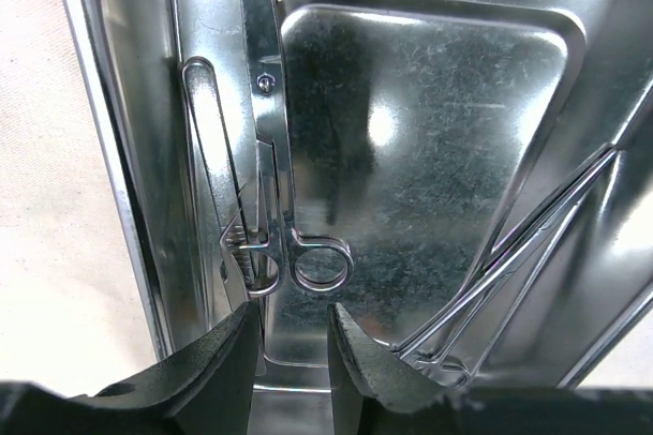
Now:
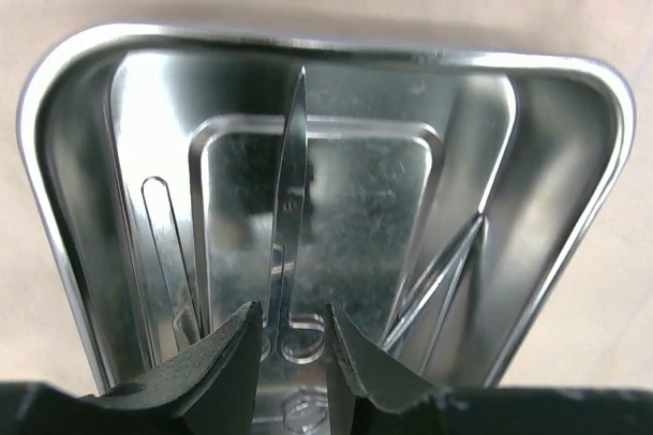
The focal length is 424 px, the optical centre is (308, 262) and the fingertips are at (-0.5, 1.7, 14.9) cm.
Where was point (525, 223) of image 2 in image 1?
out of view
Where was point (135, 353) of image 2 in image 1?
[187, 275]
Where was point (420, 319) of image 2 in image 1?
[509, 274]
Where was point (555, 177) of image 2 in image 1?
out of view
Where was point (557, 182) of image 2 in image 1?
out of view
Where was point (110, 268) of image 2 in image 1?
[165, 182]
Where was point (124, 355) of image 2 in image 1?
[175, 276]
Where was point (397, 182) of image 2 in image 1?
[514, 92]
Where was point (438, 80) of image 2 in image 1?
out of view
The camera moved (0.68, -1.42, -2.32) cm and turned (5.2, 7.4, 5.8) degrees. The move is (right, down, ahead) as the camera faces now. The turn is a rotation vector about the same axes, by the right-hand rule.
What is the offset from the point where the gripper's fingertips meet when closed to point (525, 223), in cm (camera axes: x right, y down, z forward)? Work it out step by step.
Match in image 1: out of view, so can't triangulate
Estimated depth ~ 15.9 cm
Right of the camera = (x - centre x) * depth / focal length = (525 - 308) * 15.9 / 424 = 8.1 cm
Down from the camera = (y - centre y) * depth / focal length = (223 - 262) * 15.9 / 424 = -1.5 cm
From the fingertips = (right, down, depth) - fingertips = (8.1, -1.5, 15.9) - (-0.5, 1.7, 14.9) = (8.6, -3.2, 1.0) cm
Is that point where the fingertips would close? no
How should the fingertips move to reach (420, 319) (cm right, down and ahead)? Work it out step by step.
Match in image 1: (509, 274)
Lens distortion: small
With the camera's turn undone = (509, 274) rotated by (-5.2, -7.4, -5.8) degrees = (448, 294)
Shift in x = 448 - 420 = 28 px
Pixels from centre = 448 - 308 = 140 px
Depth = (focal length * move right - pixels from centre * move ahead) / shift = (424 * 0.68 - 140 * (-2.32)) / 28 = (288.32 - (-324.8)) / 28 = 613.12 / 28 = 21.9 cm
Right of the camera = (x - centre x) * depth / focal length = (420 - 308) * 21.9 / 424 = 5.8 cm
Down from the camera = (y - centre y) * depth / focal length = (319 - 262) * 21.9 / 424 = 2.9 cm
From the fingertips = (right, down, depth) - fingertips = (5.8, 2.9, 21.9) - (-0.5, 1.7, 14.9) = (6.3, 1.2, 7.0) cm
Is that point where the fingertips would close? no
